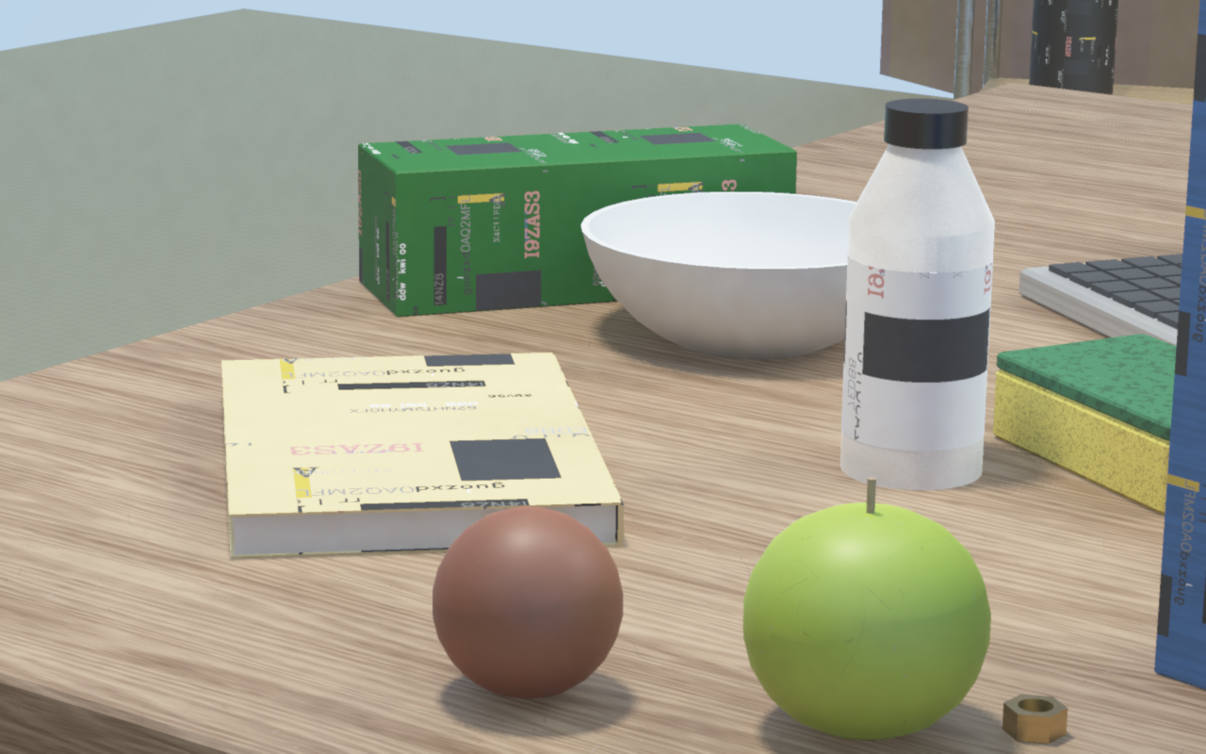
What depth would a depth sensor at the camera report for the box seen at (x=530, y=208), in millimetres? 1308 mm or so.
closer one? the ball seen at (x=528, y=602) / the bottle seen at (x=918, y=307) The nearer one is the ball.
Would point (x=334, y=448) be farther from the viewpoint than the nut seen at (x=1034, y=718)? yes
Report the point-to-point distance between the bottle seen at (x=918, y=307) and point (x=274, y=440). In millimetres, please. That's roughly 238 mm.
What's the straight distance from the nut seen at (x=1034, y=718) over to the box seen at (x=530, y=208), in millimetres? About 522 mm apart.
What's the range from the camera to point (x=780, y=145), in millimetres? I'd say 1352 mm.
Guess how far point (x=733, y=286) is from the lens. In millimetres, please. Point (x=733, y=286) sits about 1194 mm away.
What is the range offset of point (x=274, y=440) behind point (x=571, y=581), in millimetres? 221 mm behind.
